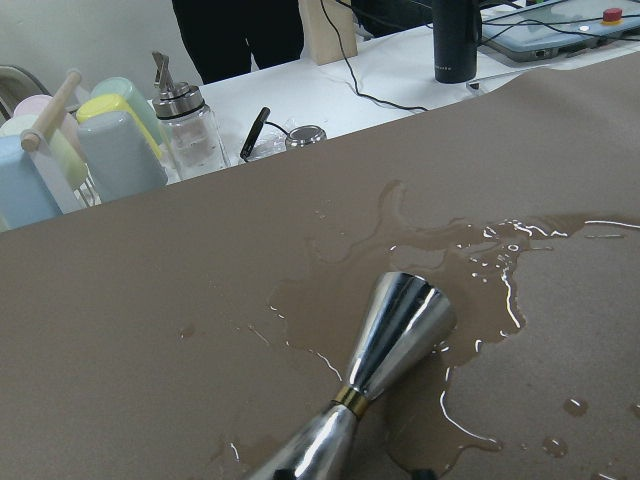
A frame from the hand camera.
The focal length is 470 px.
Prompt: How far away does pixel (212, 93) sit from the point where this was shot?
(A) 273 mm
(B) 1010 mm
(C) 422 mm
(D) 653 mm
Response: B

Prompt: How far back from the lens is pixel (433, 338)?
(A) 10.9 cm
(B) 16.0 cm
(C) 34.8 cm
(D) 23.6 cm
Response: D

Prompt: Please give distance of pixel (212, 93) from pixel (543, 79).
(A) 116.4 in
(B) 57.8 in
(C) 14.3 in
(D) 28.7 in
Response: D

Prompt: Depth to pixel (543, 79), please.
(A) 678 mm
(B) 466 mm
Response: B

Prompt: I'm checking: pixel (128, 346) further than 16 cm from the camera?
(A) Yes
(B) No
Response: A

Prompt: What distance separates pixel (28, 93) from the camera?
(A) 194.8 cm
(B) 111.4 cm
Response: B

